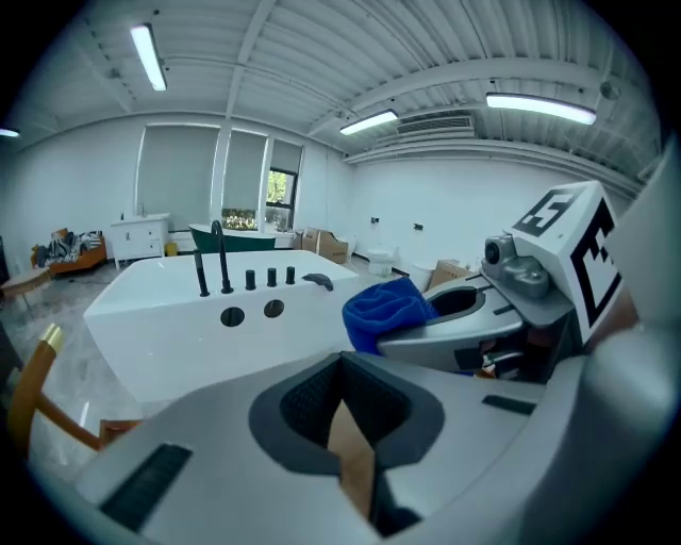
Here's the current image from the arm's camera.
Report the depth value at the surface at (x=193, y=259). Give it in m. A rough figure will do.
Answer: 0.9
Report the depth value at the surface at (x=218, y=178). Give it in m. A rough figure will do.
Answer: 2.4
Report the depth value at the surface at (x=243, y=288). Give it in m. A rough figure will do.
Answer: 0.7
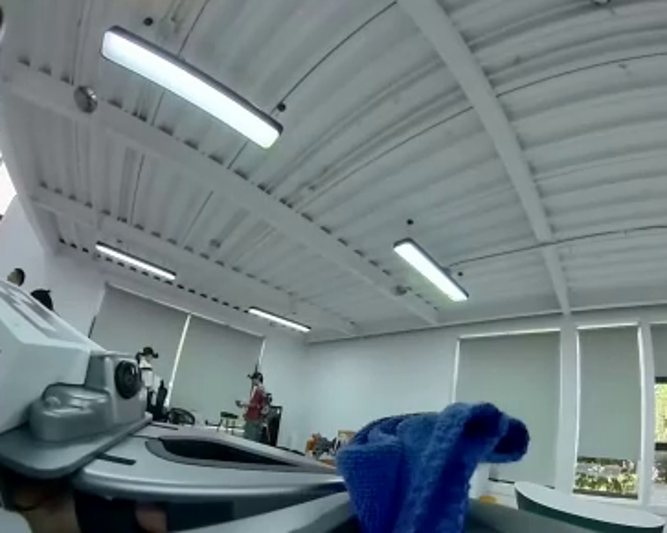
Report the depth value at the surface at (x=186, y=304). Give it in m. A rough figure will do.
Answer: 5.2
Report the depth value at the surface at (x=219, y=221). Give it in m. A rough figure will do.
Answer: 3.2
Report the depth value at the surface at (x=568, y=329). Give it in m. A rough figure will do.
Answer: 2.7
